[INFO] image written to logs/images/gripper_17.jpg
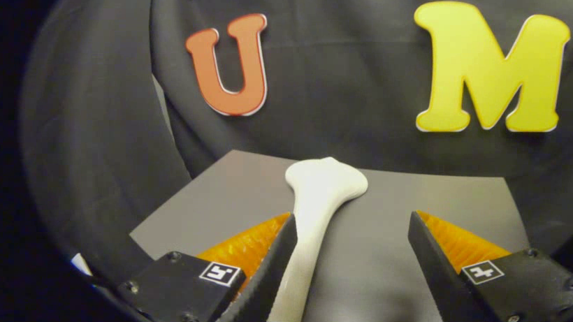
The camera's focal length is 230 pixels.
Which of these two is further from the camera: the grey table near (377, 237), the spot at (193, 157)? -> The spot at (193, 157).
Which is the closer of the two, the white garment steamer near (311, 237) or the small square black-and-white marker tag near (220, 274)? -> The small square black-and-white marker tag.
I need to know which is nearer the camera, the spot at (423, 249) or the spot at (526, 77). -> The spot at (423, 249).
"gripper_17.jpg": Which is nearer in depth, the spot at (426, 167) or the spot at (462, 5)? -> The spot at (462, 5).
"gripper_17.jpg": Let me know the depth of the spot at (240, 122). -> Approximately 62 cm.
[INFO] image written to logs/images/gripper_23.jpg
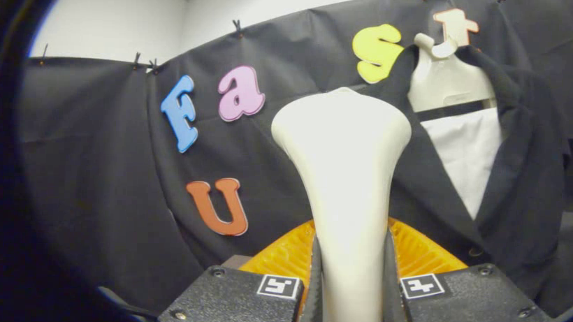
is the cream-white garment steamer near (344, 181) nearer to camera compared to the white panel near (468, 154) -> Yep.
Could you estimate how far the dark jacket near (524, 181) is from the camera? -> Approximately 16 cm.
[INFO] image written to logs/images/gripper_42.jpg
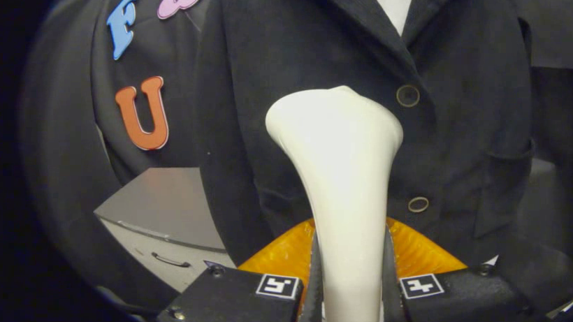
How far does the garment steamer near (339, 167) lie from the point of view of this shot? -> Approximately 12 cm.
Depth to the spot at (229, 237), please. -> Approximately 25 cm.
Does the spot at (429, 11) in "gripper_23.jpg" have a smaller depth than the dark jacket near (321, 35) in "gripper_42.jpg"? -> Nope.
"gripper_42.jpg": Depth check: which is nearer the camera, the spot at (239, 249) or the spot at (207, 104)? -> The spot at (207, 104).
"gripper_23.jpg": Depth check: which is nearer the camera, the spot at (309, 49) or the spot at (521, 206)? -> The spot at (521, 206).
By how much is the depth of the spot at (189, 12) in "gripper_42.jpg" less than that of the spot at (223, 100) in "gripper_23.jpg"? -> 26 cm.
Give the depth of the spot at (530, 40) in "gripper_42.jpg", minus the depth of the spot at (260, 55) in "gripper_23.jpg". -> -62 cm.
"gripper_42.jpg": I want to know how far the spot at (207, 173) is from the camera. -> Approximately 23 cm.
